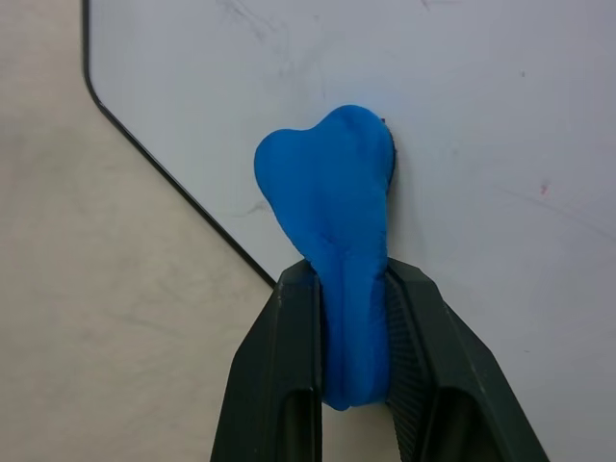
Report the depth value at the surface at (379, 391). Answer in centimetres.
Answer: 7.9cm.
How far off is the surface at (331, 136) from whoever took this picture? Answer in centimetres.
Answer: 9.3cm.
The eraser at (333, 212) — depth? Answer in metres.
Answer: 0.088m.
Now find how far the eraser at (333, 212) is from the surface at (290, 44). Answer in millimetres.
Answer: 56mm.
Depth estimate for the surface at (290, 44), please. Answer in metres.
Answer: 0.111m.
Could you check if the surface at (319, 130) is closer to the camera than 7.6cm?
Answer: No.
